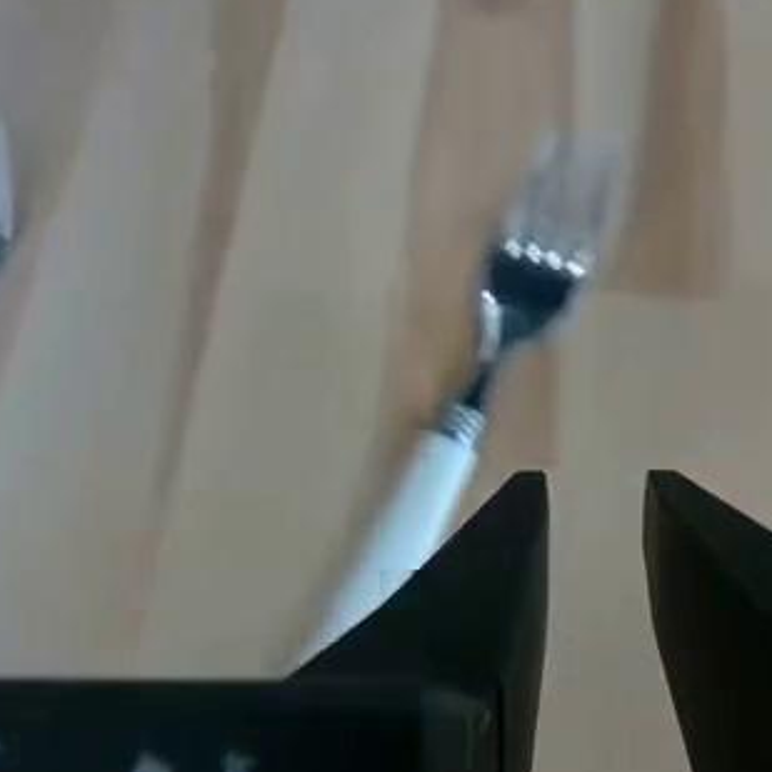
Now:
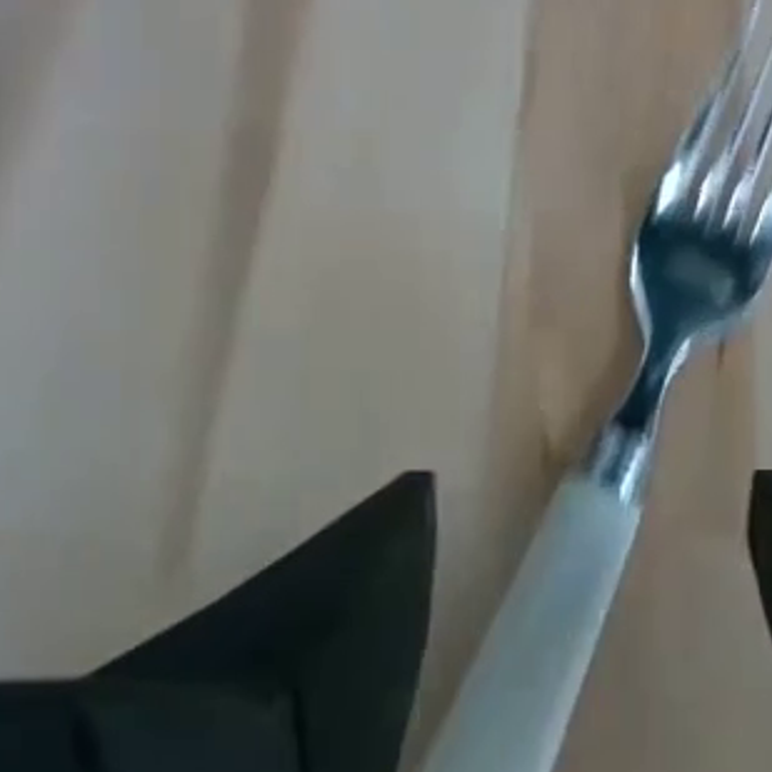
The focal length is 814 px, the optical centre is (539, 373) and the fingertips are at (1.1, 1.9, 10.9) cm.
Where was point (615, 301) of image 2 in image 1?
[468, 312]
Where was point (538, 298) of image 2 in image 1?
[413, 307]
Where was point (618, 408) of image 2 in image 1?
[466, 392]
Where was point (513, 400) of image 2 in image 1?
[394, 381]
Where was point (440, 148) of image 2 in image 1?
[350, 210]
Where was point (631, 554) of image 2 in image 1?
[469, 483]
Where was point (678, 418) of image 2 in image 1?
[505, 396]
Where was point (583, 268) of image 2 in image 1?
[446, 286]
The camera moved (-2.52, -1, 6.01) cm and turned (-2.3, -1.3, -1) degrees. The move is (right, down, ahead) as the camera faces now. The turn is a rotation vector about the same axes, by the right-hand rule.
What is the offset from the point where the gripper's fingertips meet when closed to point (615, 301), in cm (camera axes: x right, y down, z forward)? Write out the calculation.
Match in image 1: (468, 312)
Lens distortion: small
Corrected for the turn = (468, 312) rotated by (2.3, 1.3, 1) degrees = (488, 278)
Disparity in x = 488 − 615 = -127 px
Pixels from centre = 488 − 539 = -51 px
Depth = (focal length × move right − pixels from centre × move ahead) ÷ disparity = (814 × (-2.52) − (-51) × 6.01) ÷ (-127) = (-2051.28 − (-306.51)) ÷ (-127) = -1744.77 ÷ (-127) = 13.7 cm
Right of the camera = (x − centre x) × depth ÷ focal length = (615 − 539) × 13.7 ÷ 814 = 1.3 cm
Down from the camera = (y − centre y) × depth ÷ focal length = (301 − 373) × 13.7 ÷ 814 = -1.2 cm
Offset = (right, down, depth) − fingertips = (1.3, -1.2, 13.7) − (1.1, 1.9, 10.9) = (0.2, -3.1, 2.8) cm
Between the fingers? no
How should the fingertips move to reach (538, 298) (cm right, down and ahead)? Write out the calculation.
Match in image 1: (413, 307)
Lens distortion: small
Corrected for the turn = (413, 307) rotated by (2.3, 1.3, 1) degrees = (433, 272)
Disparity in x = 433 − 538 = -105 px
Pixels from centre = 433 − 539 = -106 px
Depth = (focal length × move right − pixels from centre × move ahead) ÷ disparity = (814 × (-2.52) − (-106) × 6.01) ÷ (-105) = (-2051.28 − (-637.06)) ÷ (-105) = -1414.22 ÷ (-105) = 13.5 cm
Right of the camera = (x − centre x) × depth ÷ focal length = (538 − 539) × 13.5 ÷ 814 = 0.0 cm
Down from the camera = (y − centre y) × depth ÷ focal length = (298 − 373) × 13.5 ÷ 814 = -1.2 cm
Offset = (right, down, depth) − fingertips = (0.0, -1.2, 13.5) − (1.1, 1.9, 10.9) = (-1.1, -3.1, 2.6) cm
Between the fingers? no
